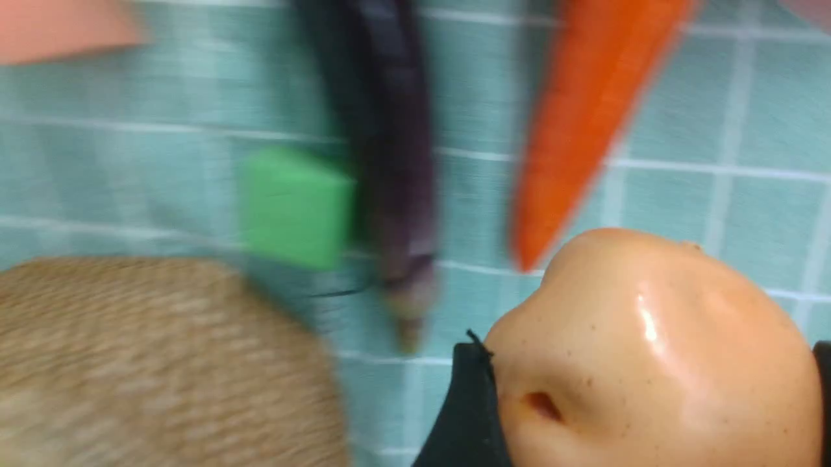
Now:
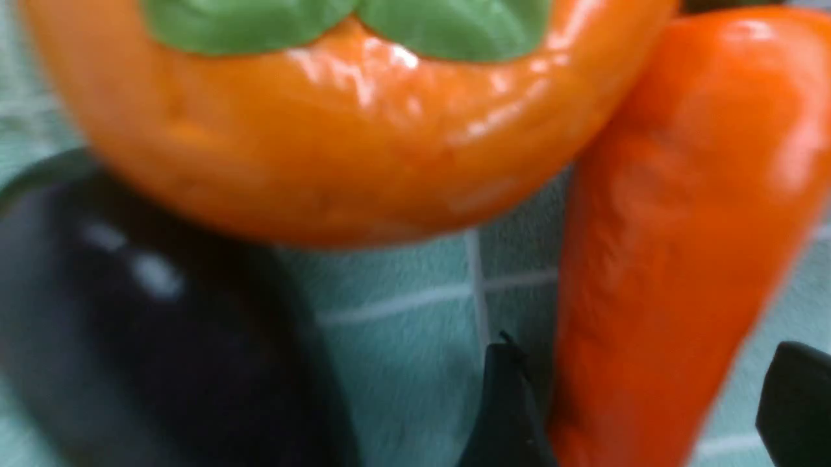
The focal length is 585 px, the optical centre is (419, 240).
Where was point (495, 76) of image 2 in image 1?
out of view
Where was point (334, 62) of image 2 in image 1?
out of view
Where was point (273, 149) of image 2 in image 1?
out of view
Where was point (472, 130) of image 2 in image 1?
out of view
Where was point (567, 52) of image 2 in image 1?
out of view
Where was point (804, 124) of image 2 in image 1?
out of view
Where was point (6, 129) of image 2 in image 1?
out of view
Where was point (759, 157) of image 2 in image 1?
out of view
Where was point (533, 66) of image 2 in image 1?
out of view
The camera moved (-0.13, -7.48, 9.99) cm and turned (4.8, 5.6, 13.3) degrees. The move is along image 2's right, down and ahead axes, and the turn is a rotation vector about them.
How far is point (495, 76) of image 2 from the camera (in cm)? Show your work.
Same point in image 1: out of view, so can't triangulate
Depth by eye ~ 6.4 cm
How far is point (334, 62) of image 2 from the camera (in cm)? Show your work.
Same point in image 1: out of view, so can't triangulate
Depth by eye ~ 6.0 cm
